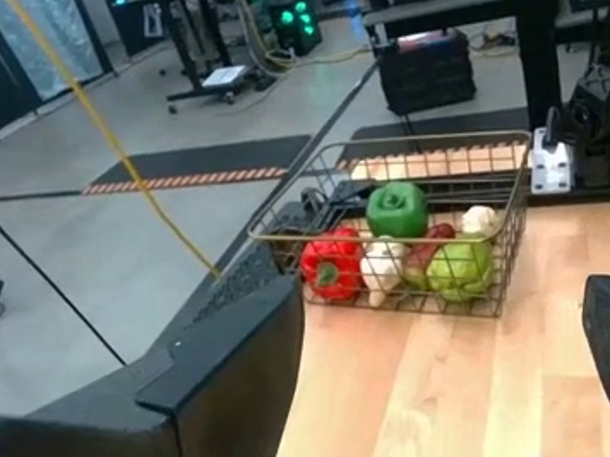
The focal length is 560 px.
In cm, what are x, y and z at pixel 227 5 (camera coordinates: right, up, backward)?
(-70.0, 205.9, -524.5)

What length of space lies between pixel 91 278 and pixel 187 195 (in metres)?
0.725

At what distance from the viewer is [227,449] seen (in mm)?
75

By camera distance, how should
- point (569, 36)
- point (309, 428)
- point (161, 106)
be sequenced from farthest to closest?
point (161, 106), point (569, 36), point (309, 428)

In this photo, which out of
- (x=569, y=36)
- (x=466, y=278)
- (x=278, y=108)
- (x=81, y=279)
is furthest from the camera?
(x=278, y=108)

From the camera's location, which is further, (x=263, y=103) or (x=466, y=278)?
(x=263, y=103)

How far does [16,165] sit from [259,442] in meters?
5.265

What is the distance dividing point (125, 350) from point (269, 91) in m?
2.822

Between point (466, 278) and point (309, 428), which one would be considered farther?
point (466, 278)

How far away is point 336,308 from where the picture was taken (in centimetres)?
66.2

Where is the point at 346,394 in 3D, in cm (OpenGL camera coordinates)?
(4.3, -16.2, -54.8)

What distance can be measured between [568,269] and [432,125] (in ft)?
8.643

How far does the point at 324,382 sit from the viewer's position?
1.874ft

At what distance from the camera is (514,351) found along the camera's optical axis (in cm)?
51.8

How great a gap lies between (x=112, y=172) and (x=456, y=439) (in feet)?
12.641

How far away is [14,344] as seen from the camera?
2.543m

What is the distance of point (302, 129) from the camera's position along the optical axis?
365.5cm

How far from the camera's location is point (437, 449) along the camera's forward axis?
18.19 inches

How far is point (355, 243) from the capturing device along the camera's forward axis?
2.144ft

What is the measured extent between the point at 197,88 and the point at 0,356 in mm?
2976

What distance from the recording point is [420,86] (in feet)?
10.876

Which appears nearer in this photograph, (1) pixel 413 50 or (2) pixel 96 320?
(2) pixel 96 320

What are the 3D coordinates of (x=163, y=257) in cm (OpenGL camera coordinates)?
(-64.9, -13.5, -277.0)
